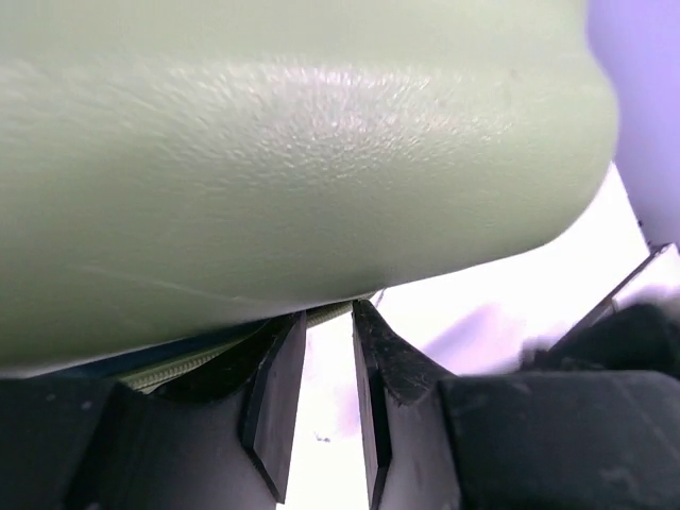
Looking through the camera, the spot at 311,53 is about 6.9 cm away.
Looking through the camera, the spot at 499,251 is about 11.9 cm away.
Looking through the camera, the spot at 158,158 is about 6.2 cm away.
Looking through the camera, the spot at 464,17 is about 8.6 cm away.
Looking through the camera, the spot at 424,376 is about 7.9 cm away.
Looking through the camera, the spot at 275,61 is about 6.6 cm away.
